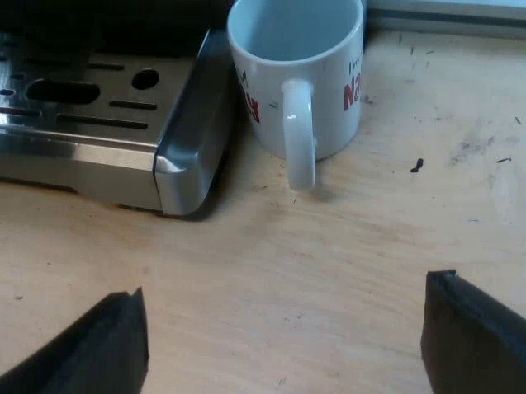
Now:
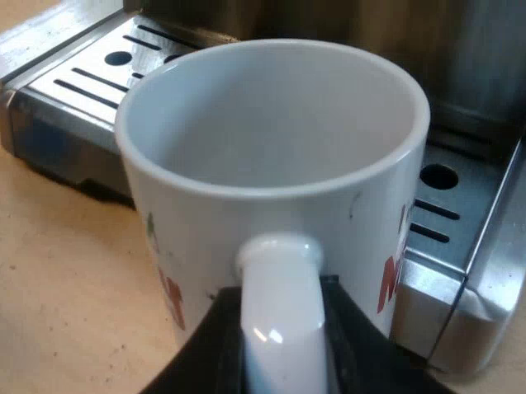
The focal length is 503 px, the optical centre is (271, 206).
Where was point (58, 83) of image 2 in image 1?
out of view
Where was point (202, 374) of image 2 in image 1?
on the gripper
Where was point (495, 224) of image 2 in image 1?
[182, 103]
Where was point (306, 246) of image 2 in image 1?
moved
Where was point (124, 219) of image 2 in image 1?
out of view
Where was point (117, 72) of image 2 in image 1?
out of view
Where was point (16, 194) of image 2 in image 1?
out of view
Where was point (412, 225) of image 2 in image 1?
[124, 123]
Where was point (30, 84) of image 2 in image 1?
out of view
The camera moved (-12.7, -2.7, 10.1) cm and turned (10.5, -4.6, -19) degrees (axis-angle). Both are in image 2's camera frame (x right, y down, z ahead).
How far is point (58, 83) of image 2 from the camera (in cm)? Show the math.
Same point in image 1: out of view, so can't triangulate
Depth ≈ 31.0 cm
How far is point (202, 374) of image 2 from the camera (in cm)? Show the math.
Same point in image 1: it moves with the camera, so can't triangulate
Depth ≈ 7.3 cm
